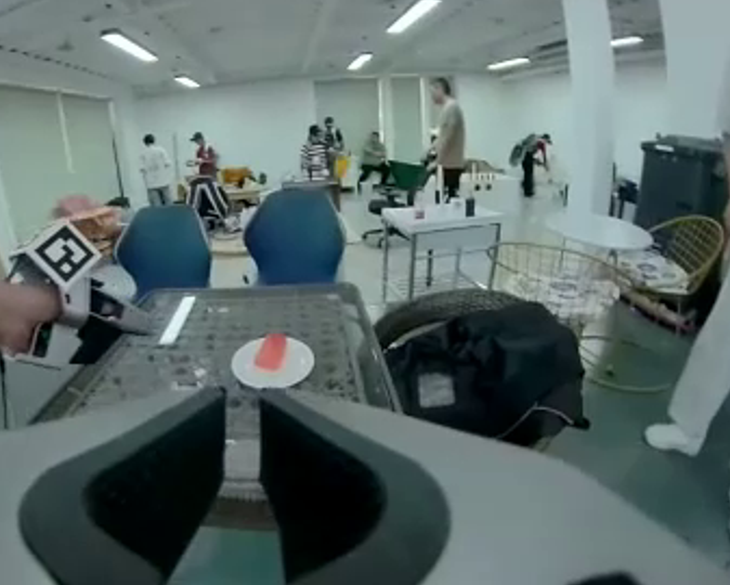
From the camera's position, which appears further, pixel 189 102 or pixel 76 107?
pixel 189 102

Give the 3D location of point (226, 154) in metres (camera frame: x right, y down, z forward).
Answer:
(-2.368, -2.446, 5.050)

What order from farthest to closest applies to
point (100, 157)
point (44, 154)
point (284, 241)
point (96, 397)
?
point (100, 157) → point (44, 154) → point (284, 241) → point (96, 397)

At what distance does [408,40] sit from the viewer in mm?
4672

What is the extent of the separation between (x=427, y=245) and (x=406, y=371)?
143.1cm

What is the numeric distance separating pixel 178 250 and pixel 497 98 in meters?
6.782

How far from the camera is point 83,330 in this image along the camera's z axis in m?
0.284

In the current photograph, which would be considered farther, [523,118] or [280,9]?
[523,118]

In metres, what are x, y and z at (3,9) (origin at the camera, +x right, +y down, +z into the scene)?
(-2.933, -2.434, 0.942)

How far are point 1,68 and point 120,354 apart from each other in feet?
14.906

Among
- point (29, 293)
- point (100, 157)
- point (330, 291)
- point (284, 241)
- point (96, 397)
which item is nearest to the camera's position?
point (29, 293)

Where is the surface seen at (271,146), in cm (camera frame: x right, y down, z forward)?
(-154.1, -258.3, 520.4)

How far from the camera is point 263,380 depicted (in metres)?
0.575

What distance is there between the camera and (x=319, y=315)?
2.684 feet

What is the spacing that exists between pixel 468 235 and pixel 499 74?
548.4 centimetres

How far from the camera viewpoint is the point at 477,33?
14.700 ft

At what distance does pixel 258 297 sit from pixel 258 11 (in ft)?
12.744

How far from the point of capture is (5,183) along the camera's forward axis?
2151 millimetres

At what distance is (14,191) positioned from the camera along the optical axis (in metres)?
2.319

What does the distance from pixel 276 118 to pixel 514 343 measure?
5599mm

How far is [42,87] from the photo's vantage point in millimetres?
2349

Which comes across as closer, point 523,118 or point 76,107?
point 76,107

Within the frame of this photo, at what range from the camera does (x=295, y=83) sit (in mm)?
4895
